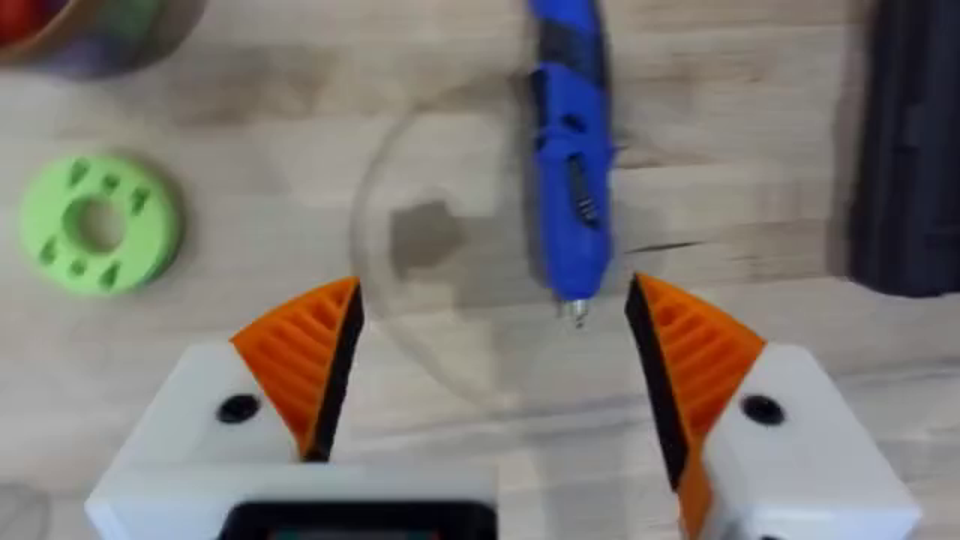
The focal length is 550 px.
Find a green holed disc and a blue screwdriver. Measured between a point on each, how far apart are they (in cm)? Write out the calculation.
Green holed disc: at (87, 179), depth ≈ 34.1 cm
Blue screwdriver: at (572, 75), depth ≈ 34.2 cm
Offset across the image ≈ 30.8 cm
Depth offset = 34.2 - 34.1 = 0.1 cm
Distance = √(offset across the image² + depth offset²) = √(30.8² + 0.1²) = 30.8 cm
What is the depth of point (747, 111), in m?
0.40
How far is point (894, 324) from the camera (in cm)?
43.5
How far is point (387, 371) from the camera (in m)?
0.40
